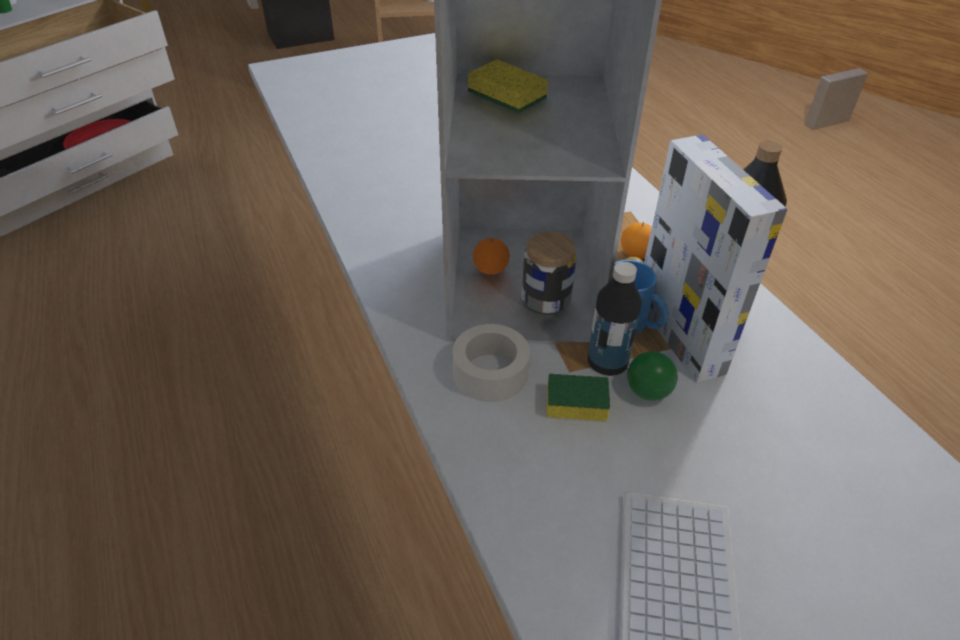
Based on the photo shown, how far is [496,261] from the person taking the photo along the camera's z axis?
1.189 m

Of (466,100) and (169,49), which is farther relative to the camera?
(169,49)

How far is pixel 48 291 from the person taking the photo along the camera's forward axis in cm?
210.4

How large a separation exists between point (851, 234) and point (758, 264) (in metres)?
1.671

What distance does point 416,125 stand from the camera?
161.6cm

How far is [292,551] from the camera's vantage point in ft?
4.952

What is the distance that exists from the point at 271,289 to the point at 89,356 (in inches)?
20.20

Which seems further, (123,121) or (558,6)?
(123,121)

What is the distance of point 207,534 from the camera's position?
1537 millimetres

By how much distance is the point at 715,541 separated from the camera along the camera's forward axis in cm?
85.4

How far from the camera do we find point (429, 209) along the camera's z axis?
137.8 cm

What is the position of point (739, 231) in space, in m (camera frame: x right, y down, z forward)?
(0.321, -0.109, 0.877)

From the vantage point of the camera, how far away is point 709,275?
962mm

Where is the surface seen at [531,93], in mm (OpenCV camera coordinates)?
(74, -327, 1023)

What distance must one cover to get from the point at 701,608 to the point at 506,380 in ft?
1.246

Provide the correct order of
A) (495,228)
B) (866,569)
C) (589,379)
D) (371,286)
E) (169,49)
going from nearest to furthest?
(866,569) → (589,379) → (371,286) → (495,228) → (169,49)

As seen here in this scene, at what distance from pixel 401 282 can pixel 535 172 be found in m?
0.392
